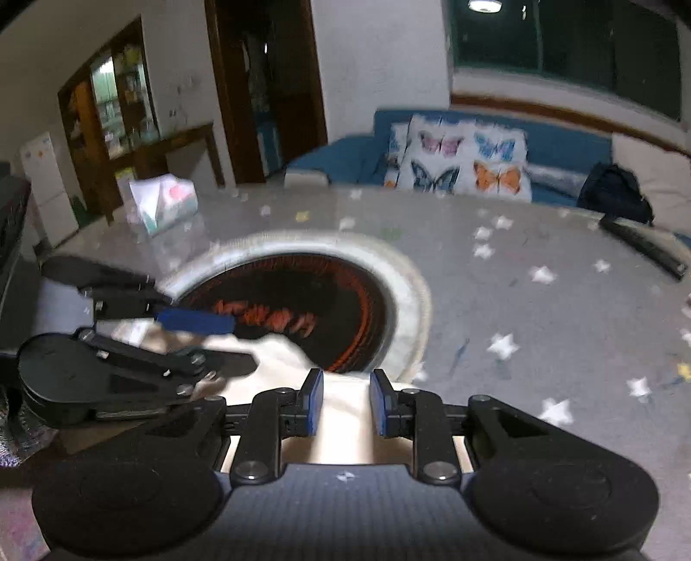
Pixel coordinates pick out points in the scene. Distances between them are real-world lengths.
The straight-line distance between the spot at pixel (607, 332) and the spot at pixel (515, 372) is 11.3 cm.
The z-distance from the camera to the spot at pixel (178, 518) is 3.8 cm.
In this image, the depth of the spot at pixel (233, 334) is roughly 27.0 cm.
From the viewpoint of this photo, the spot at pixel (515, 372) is 19.9 cm away.
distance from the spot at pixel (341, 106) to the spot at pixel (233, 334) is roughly 192.9 cm
